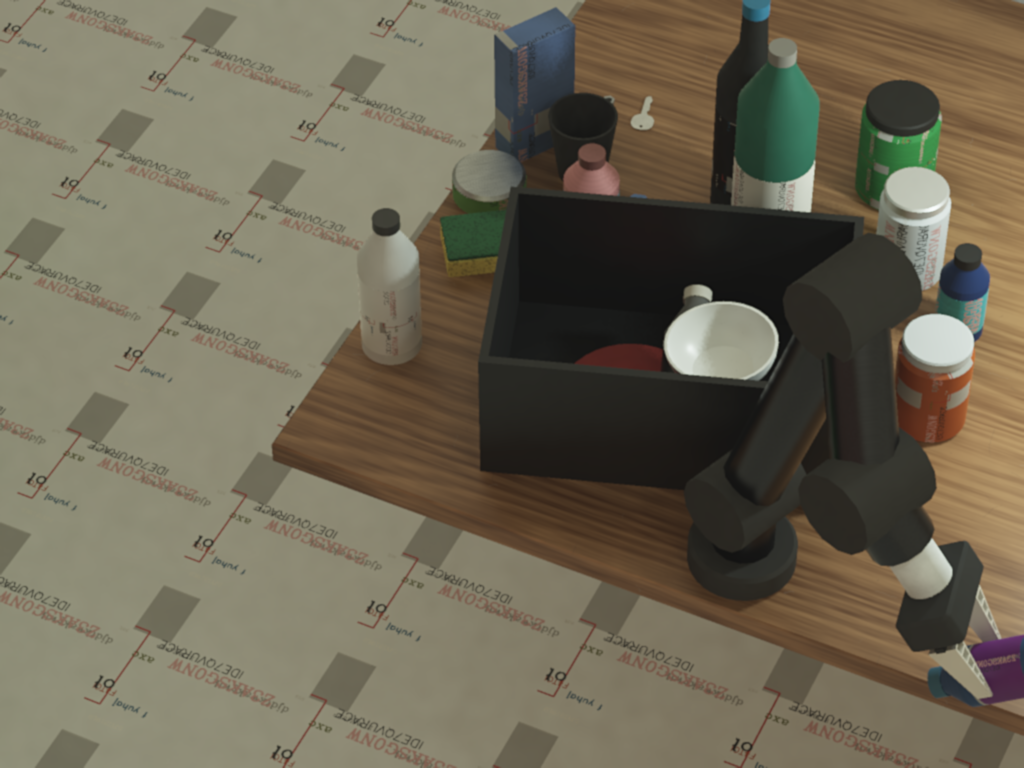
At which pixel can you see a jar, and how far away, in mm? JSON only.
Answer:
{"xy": [917, 219], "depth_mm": 3500}

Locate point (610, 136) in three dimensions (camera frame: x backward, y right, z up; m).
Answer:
(-3.649, 0.112, 0.281)

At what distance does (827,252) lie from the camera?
3460mm

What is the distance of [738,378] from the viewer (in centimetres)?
336.7

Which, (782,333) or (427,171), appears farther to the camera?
(427,171)

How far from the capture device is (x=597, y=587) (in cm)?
423.5

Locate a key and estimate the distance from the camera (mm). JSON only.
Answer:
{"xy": [643, 118], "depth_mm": 3778}

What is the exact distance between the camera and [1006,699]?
120.24 inches

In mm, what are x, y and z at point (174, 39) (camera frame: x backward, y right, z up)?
(-4975, -522, 533)

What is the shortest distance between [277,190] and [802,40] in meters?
1.123

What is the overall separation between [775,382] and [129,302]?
1.747 meters

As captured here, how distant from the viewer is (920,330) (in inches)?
132.96

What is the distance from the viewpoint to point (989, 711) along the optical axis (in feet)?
10.520

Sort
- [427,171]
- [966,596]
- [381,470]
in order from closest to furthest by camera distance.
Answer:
[966,596], [381,470], [427,171]

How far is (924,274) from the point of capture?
3.563 meters

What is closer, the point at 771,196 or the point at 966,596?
the point at 966,596

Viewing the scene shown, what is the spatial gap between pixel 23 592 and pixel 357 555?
442 mm

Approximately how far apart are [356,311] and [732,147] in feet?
3.650

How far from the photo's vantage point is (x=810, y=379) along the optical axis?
299.1cm
